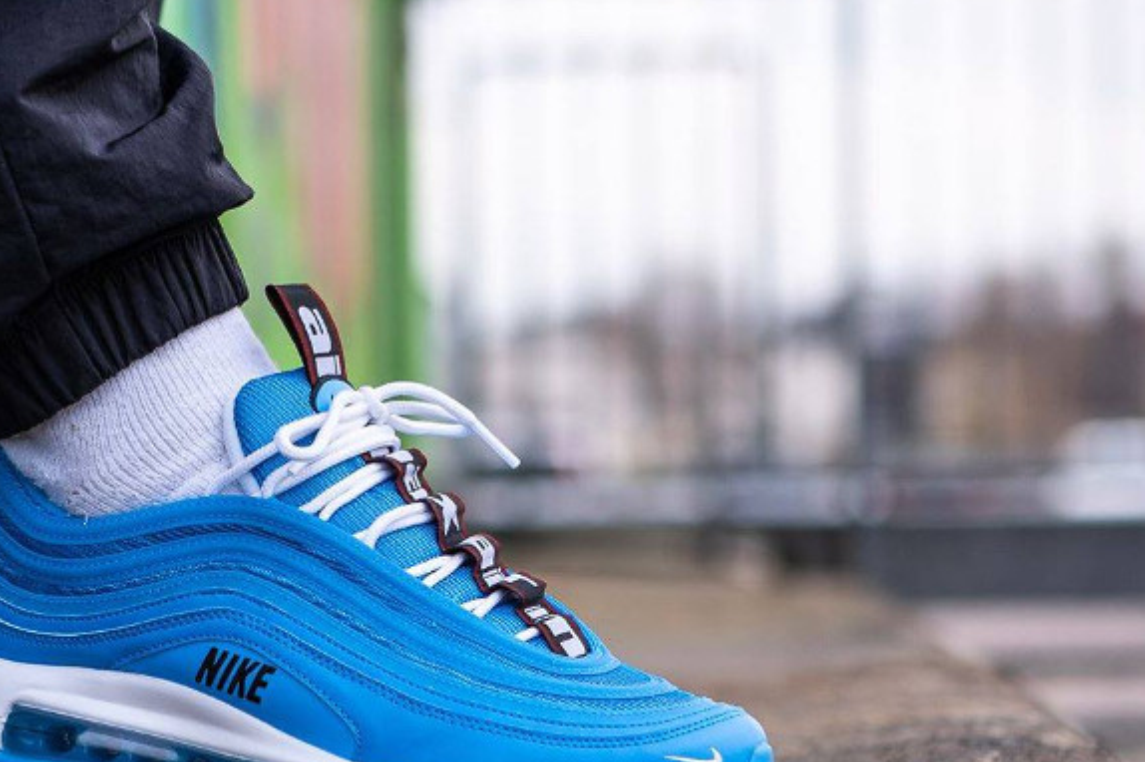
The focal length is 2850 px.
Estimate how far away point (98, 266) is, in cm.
95.9
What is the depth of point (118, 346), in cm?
97.4
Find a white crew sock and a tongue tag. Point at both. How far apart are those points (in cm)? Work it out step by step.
White crew sock: pixel (146, 423), depth ≈ 98.2 cm
Tongue tag: pixel (312, 336), depth ≈ 99.0 cm
Gap across the image ≈ 6.5 cm
Depth gap = 99.0 − 98.2 = 0.8 cm
Total distance = √(gap across the image² + depth gap²) = √(6.5² + 0.8²) = 6.5 cm
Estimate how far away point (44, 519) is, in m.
0.991
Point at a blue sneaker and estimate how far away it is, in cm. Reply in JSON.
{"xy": [312, 647], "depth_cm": 94.8}
